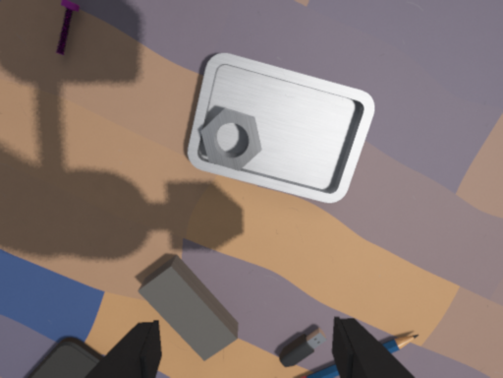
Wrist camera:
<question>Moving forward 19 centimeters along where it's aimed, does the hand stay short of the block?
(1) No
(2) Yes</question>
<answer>(1)</answer>
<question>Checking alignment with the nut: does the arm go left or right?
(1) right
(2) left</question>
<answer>(2)</answer>
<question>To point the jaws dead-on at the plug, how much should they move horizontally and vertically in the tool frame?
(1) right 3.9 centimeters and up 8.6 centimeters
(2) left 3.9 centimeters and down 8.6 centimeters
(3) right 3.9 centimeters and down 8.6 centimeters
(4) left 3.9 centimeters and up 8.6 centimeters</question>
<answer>(3)</answer>
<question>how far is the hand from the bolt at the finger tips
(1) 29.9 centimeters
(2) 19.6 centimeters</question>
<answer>(2)</answer>
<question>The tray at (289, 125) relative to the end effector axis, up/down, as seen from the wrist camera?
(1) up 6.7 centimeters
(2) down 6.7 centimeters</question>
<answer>(1)</answer>
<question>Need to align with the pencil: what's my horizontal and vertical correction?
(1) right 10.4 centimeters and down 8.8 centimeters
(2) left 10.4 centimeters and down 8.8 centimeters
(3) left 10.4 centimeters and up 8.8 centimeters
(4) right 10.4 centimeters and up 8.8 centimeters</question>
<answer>(1)</answer>
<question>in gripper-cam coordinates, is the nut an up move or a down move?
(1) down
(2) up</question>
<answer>(2)</answer>
